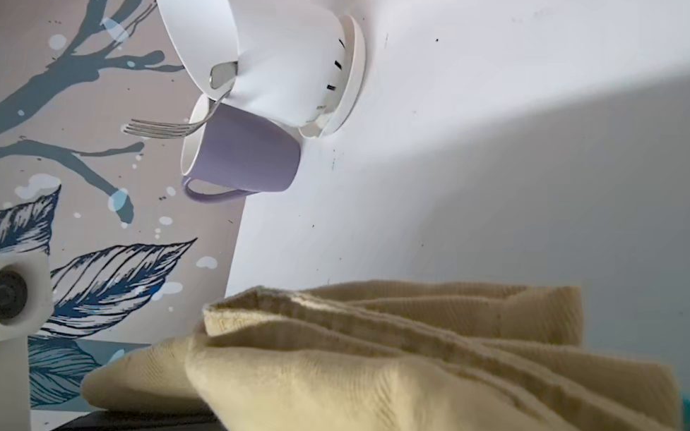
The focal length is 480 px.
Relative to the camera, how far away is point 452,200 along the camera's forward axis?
30.2cm

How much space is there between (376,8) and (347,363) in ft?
1.335

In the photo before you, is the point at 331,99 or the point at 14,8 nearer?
the point at 331,99

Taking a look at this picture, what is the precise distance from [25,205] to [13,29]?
18.9cm

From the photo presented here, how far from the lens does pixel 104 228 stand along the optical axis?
662 mm

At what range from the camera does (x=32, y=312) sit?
7.79 inches

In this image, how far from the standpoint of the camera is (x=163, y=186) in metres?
0.697

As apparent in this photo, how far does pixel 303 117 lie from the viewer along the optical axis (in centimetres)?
45.5

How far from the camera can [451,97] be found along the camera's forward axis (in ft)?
1.087

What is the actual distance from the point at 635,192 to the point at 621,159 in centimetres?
1.8

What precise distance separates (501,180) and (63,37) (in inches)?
23.32

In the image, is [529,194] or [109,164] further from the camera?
[109,164]

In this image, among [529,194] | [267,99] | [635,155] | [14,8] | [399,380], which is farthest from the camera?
[14,8]

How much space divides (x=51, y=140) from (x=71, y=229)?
103 mm

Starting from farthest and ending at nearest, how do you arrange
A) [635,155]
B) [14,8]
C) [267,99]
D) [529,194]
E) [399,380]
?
[14,8] → [267,99] → [529,194] → [635,155] → [399,380]

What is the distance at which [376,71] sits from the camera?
429mm

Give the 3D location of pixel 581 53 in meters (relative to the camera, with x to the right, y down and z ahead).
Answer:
(0.128, -0.081, 0.245)

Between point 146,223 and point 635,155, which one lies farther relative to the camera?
point 146,223

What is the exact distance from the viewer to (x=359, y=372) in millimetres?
113

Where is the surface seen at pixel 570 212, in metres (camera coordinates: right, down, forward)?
(0.114, -0.001, 0.227)

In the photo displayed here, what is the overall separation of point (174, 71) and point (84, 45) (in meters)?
0.103

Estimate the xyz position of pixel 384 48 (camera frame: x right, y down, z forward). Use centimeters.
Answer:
(3.9, -13.8, 43.0)

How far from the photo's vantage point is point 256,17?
40.6 centimetres
